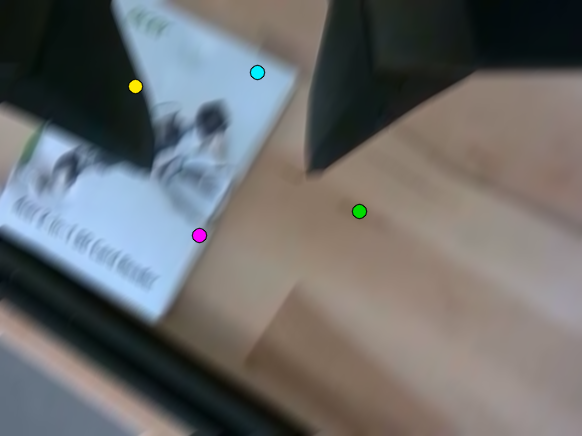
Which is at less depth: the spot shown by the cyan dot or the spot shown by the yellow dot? The spot shown by the yellow dot
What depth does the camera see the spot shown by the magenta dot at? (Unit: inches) 6.4 in
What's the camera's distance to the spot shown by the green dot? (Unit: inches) 7.0 in
